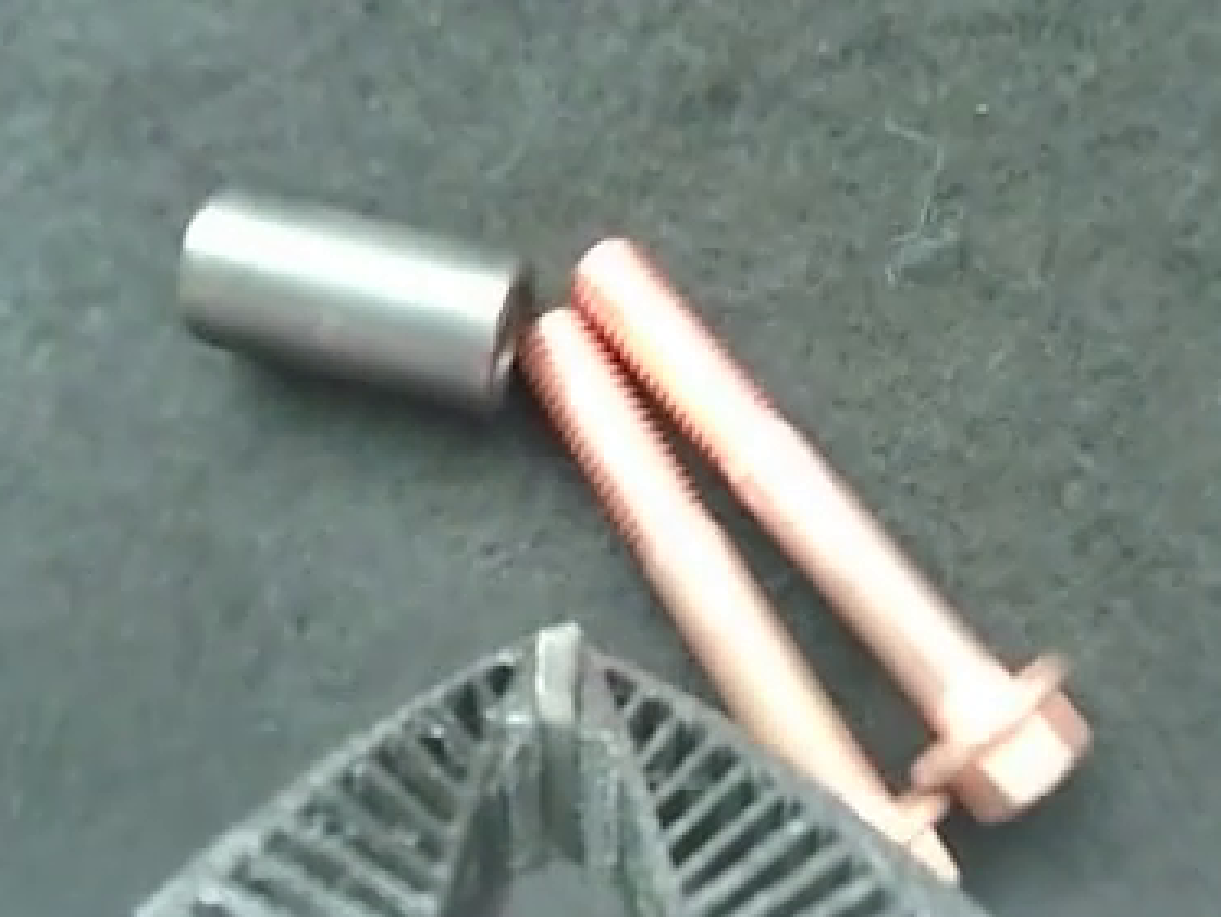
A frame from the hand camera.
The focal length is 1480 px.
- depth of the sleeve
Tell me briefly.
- Approximately 15.7 centimeters.
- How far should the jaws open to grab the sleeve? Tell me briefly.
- Something like 1.8 centimeters.
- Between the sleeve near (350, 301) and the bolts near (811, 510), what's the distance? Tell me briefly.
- Looks like 5.3 centimeters.
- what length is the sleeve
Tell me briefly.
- 3.6 centimeters end to end.
